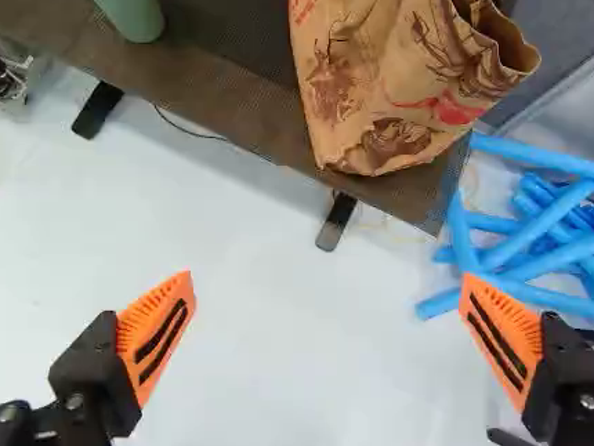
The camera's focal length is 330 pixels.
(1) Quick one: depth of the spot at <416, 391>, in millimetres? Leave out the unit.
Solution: 1018
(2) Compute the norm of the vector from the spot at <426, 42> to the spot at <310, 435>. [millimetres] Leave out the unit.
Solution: 1086
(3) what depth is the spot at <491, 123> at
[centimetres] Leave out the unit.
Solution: 107.3
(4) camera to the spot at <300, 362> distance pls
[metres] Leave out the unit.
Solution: 1.029
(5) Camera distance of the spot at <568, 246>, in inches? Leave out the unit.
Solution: 37.8
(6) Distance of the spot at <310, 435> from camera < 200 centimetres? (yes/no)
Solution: Yes.
